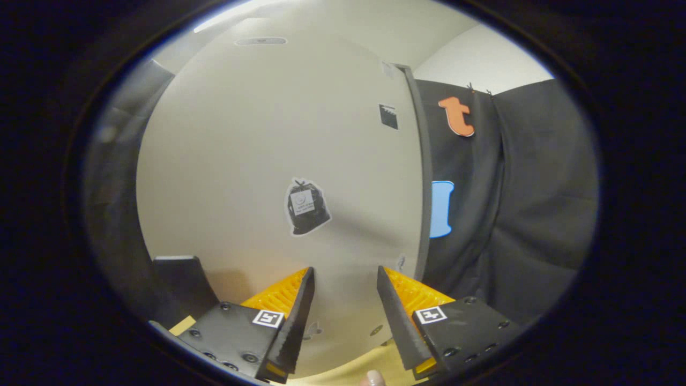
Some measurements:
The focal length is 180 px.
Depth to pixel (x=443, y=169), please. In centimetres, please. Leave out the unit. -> 72.5
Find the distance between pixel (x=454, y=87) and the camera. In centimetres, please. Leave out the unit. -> 65.1
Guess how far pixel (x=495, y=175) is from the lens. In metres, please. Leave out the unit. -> 0.671
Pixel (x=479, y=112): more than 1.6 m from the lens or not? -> No
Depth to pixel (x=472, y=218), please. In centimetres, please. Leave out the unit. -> 72.6
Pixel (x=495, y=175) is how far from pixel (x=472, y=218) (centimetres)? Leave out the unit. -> 29.5
